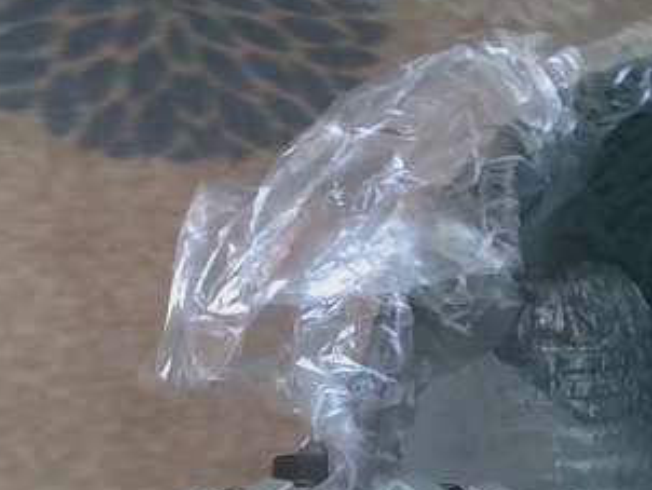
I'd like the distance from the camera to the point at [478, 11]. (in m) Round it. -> 0.76 m
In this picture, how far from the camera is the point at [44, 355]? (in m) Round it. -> 0.48 m
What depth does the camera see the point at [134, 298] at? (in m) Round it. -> 0.51 m
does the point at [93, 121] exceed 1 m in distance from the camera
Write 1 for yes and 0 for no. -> 0
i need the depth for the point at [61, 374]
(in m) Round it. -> 0.47 m
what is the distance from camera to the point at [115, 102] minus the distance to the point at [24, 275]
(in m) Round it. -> 0.09 m
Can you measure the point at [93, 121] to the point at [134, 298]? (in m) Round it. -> 0.14 m
